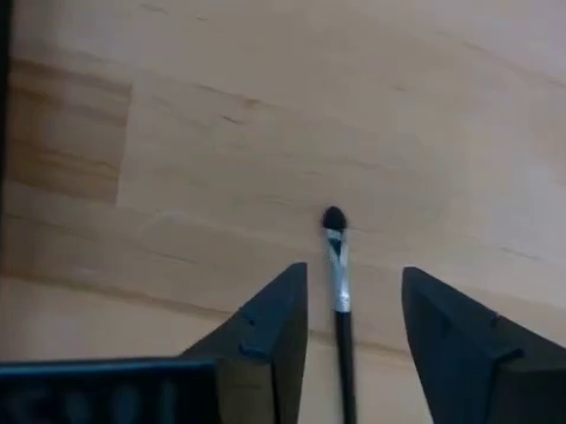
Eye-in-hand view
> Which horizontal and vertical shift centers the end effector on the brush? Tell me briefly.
Slide 7 millimeters to the left and 11 millimeters up.
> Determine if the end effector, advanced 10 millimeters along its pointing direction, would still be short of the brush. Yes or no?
yes
